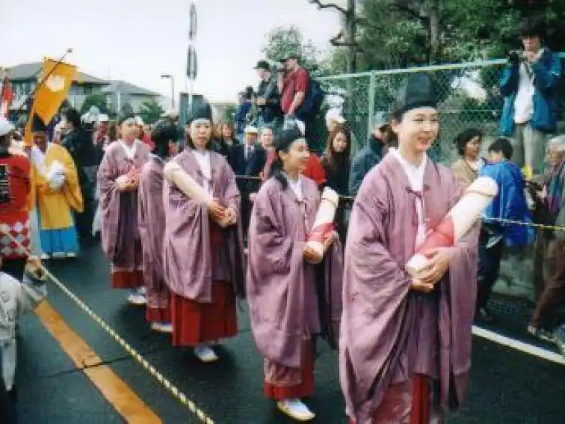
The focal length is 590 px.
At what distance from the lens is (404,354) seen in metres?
2.64

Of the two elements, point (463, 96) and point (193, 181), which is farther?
point (463, 96)

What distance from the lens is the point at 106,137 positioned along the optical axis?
11985mm

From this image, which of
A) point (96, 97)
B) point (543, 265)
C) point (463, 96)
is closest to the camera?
point (543, 265)

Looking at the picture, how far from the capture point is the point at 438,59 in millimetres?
13866

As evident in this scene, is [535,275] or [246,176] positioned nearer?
[535,275]

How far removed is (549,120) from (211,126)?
3.48 meters

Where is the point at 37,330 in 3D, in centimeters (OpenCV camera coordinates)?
(-214, 104, 516)

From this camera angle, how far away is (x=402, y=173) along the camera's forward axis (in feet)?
8.88

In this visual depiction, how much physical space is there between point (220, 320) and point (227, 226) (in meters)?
0.73

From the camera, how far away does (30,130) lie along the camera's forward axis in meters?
7.46

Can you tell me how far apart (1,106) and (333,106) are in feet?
23.6

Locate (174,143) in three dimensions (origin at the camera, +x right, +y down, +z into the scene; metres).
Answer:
(-1.00, -0.64, 5.45)

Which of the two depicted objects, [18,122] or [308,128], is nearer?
[308,128]

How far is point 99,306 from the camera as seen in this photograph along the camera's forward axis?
5.94 meters

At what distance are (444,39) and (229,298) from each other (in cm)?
1139

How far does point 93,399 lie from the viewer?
3.81 m

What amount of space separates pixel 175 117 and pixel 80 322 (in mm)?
5984

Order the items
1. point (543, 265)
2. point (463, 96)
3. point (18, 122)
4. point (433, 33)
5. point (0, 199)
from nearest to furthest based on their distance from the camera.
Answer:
point (0, 199) < point (543, 265) < point (463, 96) < point (18, 122) < point (433, 33)

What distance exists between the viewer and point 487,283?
552 cm

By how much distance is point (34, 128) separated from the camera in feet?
24.8

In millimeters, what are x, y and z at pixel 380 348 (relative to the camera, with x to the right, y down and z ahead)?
(436, 606, 2604)

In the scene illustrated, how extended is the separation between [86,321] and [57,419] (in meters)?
1.94
